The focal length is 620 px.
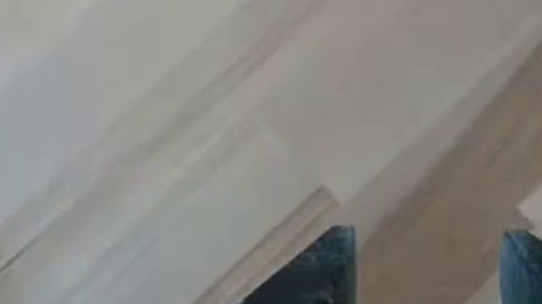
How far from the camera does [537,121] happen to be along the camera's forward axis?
21.7 cm

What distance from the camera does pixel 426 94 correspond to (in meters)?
0.229

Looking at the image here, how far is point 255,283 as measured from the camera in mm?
236

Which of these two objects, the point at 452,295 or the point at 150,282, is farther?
the point at 150,282

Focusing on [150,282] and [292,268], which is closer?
[292,268]

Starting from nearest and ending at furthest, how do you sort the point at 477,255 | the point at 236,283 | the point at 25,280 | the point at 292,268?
the point at 292,268 → the point at 477,255 → the point at 236,283 → the point at 25,280

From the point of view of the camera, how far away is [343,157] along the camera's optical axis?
23.4 cm

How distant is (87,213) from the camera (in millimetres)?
258

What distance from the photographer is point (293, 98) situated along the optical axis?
0.243m

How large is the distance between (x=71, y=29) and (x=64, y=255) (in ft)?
0.300

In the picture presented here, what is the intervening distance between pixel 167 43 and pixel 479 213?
0.140m

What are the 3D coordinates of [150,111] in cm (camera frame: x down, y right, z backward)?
(-1.6, -4.6, -25.7)

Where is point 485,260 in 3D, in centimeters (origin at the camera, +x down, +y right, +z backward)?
(4.0, 7.8, -21.5)

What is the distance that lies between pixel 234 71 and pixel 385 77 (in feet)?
0.196

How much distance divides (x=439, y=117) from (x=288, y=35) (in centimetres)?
6.8

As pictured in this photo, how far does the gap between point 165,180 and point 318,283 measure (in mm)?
174

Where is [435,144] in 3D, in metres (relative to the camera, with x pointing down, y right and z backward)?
(-0.003, 0.062, -0.226)

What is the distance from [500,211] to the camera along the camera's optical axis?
21.6cm

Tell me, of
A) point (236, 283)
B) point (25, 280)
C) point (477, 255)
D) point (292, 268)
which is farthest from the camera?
point (25, 280)

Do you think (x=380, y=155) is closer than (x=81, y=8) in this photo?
Yes

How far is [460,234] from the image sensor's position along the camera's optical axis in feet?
0.718

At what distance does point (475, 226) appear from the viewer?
0.218 m

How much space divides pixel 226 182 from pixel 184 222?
0.073ft
